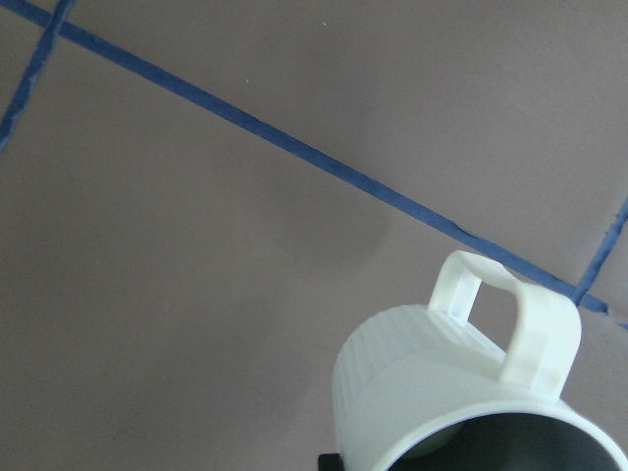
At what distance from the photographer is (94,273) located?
0.976 feet

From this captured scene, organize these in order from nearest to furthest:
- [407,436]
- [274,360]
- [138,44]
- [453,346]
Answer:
[407,436] < [453,346] < [138,44] < [274,360]

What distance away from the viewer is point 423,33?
297 mm

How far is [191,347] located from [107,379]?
0.060m

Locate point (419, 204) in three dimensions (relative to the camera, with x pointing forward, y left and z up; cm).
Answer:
(31.2, -7.2, 2.3)

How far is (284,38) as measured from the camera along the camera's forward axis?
11.41 inches

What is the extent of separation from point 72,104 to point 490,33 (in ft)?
0.894

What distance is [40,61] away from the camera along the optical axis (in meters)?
0.279

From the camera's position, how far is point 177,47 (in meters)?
0.285

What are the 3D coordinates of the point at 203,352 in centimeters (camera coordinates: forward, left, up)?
(31.1, 7.5, -7.8)

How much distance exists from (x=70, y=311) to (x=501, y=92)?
32.2 centimetres

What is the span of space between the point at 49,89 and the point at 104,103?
34 millimetres

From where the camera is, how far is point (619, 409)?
1.137ft

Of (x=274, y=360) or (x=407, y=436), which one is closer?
(x=407, y=436)

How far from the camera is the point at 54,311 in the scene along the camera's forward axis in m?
0.298

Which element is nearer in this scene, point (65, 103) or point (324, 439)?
point (65, 103)

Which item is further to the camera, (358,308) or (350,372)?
(358,308)

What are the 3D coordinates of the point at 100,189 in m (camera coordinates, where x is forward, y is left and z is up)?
(0.291, 0.137, 0.031)

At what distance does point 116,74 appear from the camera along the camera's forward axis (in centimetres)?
28.3

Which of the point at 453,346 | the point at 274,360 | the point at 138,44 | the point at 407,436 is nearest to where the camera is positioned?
the point at 407,436

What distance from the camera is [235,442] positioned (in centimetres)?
32.1

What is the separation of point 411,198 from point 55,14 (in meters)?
0.251

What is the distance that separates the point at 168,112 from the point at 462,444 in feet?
0.807
